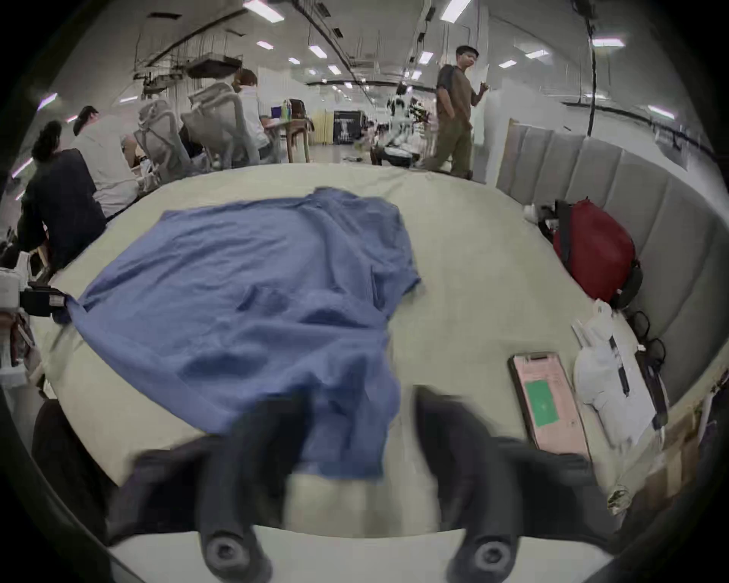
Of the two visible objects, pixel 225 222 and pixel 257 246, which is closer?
pixel 257 246

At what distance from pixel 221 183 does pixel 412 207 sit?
76.5cm

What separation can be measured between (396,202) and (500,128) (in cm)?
286.0

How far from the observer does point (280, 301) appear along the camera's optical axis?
22.3 centimetres

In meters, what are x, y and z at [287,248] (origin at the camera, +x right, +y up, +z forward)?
(-0.115, 0.065, 0.306)

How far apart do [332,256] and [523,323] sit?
0.267 metres

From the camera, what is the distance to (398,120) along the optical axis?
2.680 meters

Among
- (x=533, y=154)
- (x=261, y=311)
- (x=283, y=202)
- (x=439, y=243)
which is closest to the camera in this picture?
(x=261, y=311)

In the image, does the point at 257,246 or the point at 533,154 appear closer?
the point at 257,246

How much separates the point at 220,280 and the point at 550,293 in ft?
1.633

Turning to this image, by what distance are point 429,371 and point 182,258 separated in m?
0.390

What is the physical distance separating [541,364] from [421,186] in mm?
630

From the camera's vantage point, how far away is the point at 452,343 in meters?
0.204

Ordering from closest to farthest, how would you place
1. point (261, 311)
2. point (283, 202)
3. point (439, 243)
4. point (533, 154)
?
point (261, 311)
point (439, 243)
point (283, 202)
point (533, 154)

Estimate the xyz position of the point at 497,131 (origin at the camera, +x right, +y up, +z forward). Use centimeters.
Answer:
(171.1, 206.4, 190.9)

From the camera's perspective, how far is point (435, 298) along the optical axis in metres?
0.251

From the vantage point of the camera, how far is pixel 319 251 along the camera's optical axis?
302 millimetres

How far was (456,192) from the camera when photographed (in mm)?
629

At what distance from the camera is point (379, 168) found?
84.7 cm

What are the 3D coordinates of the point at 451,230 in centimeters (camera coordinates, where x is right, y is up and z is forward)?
(17.1, 12.2, 39.4)

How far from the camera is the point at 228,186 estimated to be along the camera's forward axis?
24.78 inches

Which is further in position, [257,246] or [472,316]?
[257,246]

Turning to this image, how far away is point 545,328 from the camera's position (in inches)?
8.63
